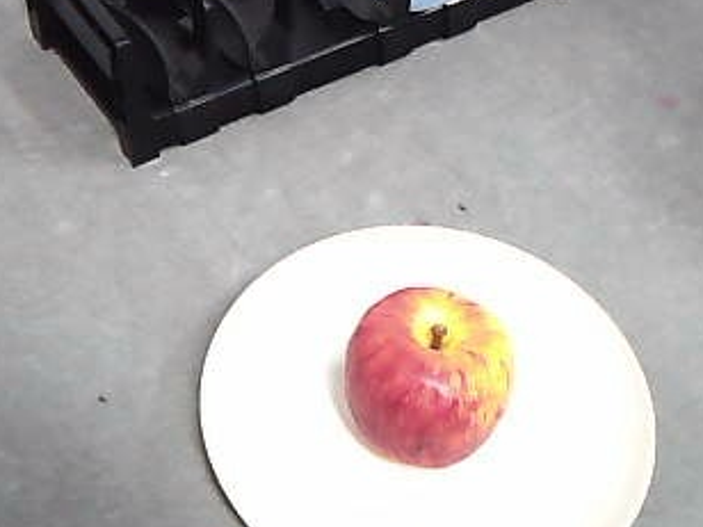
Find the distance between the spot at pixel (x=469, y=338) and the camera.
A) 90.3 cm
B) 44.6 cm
B
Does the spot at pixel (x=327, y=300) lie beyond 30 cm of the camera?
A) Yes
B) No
A
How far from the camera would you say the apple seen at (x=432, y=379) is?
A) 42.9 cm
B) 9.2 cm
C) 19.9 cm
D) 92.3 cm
A
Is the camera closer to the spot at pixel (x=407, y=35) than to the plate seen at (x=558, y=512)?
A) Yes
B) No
B
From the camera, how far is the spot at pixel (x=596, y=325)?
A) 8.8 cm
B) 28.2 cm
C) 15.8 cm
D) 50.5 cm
D
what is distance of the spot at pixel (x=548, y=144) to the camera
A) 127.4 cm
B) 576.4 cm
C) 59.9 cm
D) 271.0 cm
C
